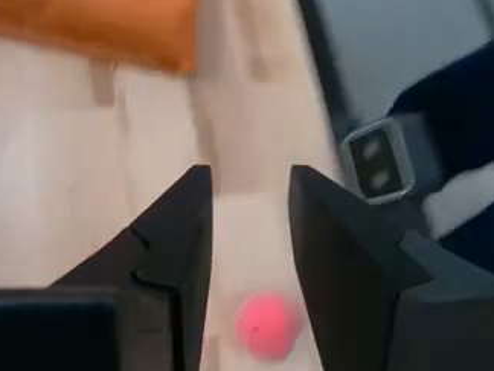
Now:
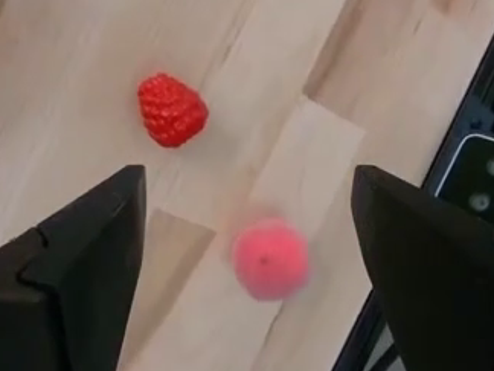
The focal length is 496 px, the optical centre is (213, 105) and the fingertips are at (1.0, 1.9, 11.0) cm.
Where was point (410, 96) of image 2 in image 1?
[285, 149]
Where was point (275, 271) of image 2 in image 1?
[268, 333]
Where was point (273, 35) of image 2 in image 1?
[160, 174]
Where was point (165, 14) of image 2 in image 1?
[76, 210]
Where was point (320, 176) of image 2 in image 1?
[264, 245]
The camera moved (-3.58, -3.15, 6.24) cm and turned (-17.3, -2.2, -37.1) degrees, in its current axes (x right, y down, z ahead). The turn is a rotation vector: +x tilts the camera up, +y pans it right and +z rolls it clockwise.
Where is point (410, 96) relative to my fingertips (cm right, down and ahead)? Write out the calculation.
In image 1: (285, 149)
Lens distortion: small
With the camera's turn undone = (285, 149) rotated by (17.3, 2.2, 37.1) degrees = (310, 49)
Disparity in x = 310 - 410 = -100 px
Pixels from centre = 310 - 213 = 97 px
Depth = (focal length * move right - pixels from centre * move ahead) / disparity = (496 * (-3.58) - 97 * 6.24) / (-100) = (-1775.68 - 605.28) / (-100) = -2380.96 / (-100) = 23.8 cm
Right of the camera = (x - centre x) * depth / focal length = (410 - 213) * 23.8 / 496 = 9.5 cm
Down from the camera = (y - centre y) * depth / focal length = (96 - 105) * 23.8 / 496 = -0.4 cm
From the fingertips = (right, down, depth) - fingertips = (9.5, -0.4, 23.8) - (1.0, 1.9, 11.0) = (8.5, -2.3, 12.8) cm
Between the fingers? no
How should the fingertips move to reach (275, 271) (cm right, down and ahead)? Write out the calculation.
In image 1: (268, 333)
Lens distortion: small
With the camera's turn undone = (268, 333) rotated by (17.3, 2.2, 37.1) degrees = (189, 172)
Disparity in y = 172 - 271 = -99 px
Pixels from centre = 172 - 105 = 67 px
Depth = (focal length * move down - pixels from centre * move ahead) / disparity = (496 * (-3.15) - 67 * 6.24) / (-99) = (-1562.4 - 418.08) / (-99) = -1980.48 / (-99) = 20.0 cm
Right of the camera = (x - centre x) * depth / focal length = (275 - 213) * 20.0 / 496 = 2.5 cm
Down from the camera = (y - centre y) * depth / focal length = (271 - 105) * 20.0 / 496 = 6.7 cm
From the fingertips = (right, down, depth) - fingertips = (2.5, 6.7, 20.0) - (1.0, 1.9, 11.0) = (1.5, 4.8, 9.0) cm
Between the fingers? no
